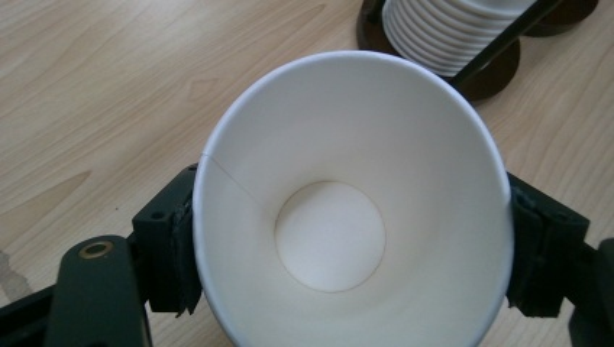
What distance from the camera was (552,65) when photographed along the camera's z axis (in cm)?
21.7

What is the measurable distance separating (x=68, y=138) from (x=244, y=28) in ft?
0.39

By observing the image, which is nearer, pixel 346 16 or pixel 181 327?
pixel 181 327

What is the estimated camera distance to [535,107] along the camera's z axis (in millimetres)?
204

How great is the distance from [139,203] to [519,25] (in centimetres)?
19.1

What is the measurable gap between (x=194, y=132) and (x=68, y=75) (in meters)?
0.08

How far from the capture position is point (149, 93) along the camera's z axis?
17.8 centimetres

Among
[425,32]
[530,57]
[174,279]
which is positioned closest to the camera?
[174,279]

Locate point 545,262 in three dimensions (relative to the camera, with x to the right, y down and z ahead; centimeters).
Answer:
(4.9, 1.8, 6.4)

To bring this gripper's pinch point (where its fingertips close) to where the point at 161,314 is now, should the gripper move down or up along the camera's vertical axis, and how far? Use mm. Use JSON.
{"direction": "down", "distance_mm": 58}

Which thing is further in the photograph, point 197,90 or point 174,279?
point 197,90

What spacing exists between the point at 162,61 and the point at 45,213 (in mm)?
101

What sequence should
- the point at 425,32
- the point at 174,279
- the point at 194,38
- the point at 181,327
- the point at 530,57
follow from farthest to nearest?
the point at 530,57, the point at 194,38, the point at 425,32, the point at 181,327, the point at 174,279

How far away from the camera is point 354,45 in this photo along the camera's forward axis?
0.669ft

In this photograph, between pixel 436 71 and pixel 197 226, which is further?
pixel 436 71

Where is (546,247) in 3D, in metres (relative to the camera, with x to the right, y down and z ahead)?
(0.048, 0.015, 0.063)

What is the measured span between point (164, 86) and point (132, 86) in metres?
0.02

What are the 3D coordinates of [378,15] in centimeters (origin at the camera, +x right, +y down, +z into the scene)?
(4.4, -9.8, 19.3)

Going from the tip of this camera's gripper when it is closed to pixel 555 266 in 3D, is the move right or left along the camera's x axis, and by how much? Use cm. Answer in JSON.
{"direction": "right", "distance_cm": 4.1}

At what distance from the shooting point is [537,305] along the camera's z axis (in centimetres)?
6.8

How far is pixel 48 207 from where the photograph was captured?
0.502 ft

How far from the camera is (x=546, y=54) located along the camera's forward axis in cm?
22.0

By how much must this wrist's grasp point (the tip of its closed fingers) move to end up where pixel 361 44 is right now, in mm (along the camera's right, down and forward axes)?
(25, -90, 86)

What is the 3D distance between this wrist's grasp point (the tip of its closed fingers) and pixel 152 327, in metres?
0.11

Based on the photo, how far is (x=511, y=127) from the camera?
0.20 meters

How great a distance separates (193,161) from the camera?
16.9 centimetres

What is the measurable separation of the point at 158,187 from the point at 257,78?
0.274 feet
